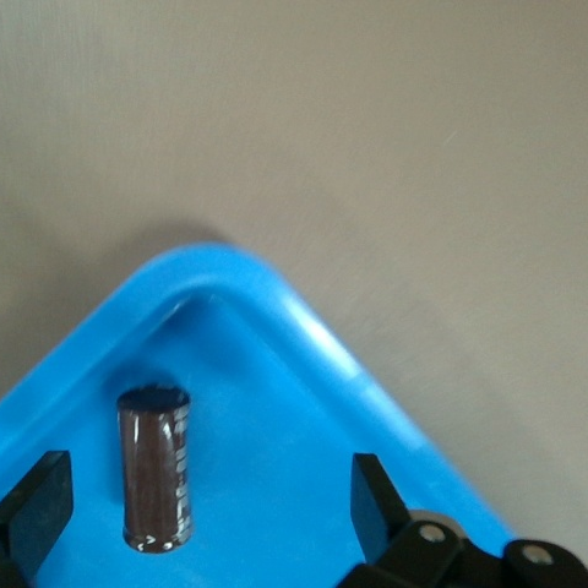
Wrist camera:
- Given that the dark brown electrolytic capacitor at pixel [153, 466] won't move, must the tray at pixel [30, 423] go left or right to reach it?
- right
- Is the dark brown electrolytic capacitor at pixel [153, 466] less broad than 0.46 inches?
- nope
